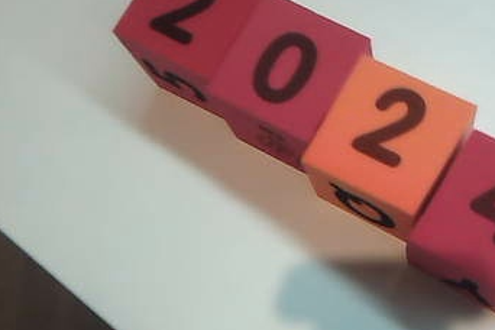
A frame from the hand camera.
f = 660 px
With the gripper opened to 3 cm, will the orange block fit between the fingers?
No.

Please report the distance between the lens and the orange block.
25.6 cm.

